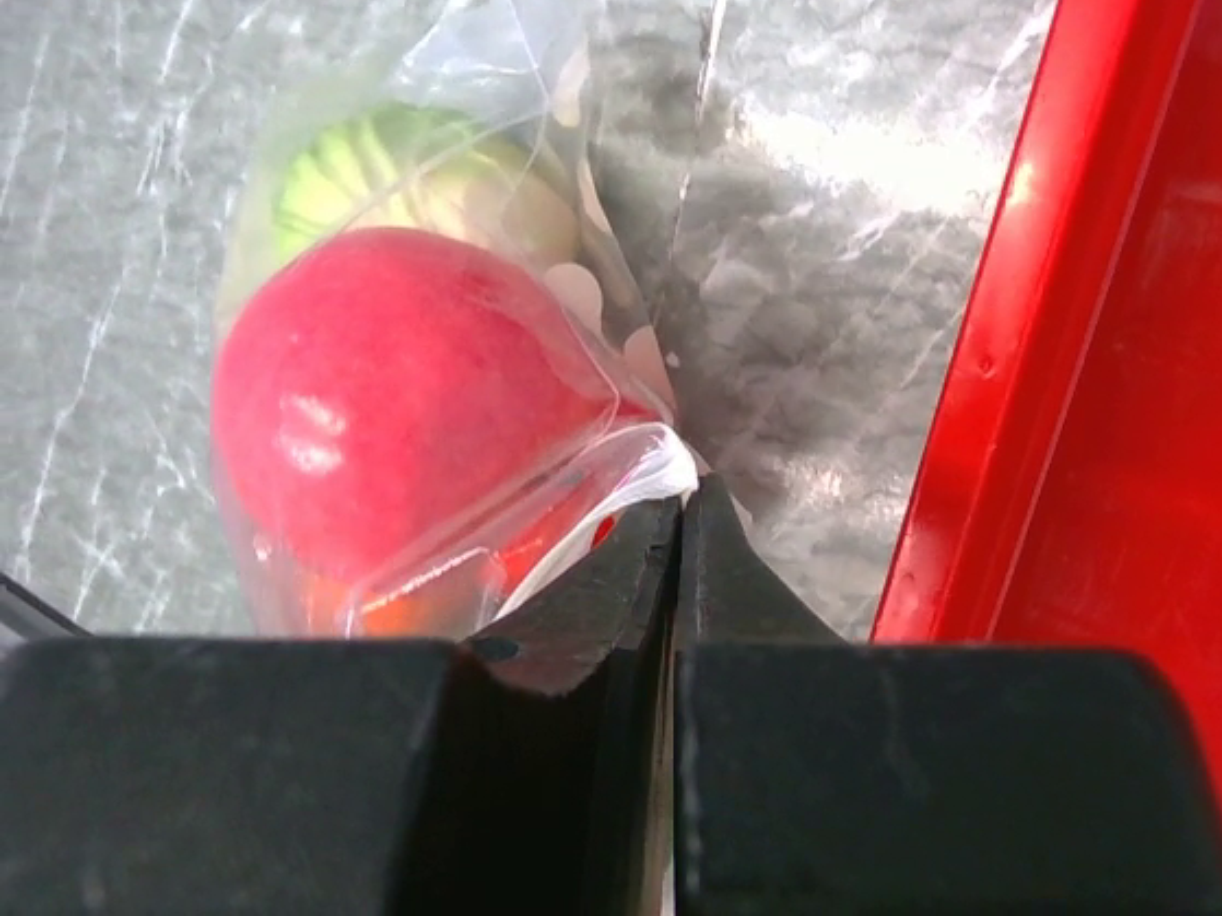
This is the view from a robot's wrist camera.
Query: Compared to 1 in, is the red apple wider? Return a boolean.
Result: true
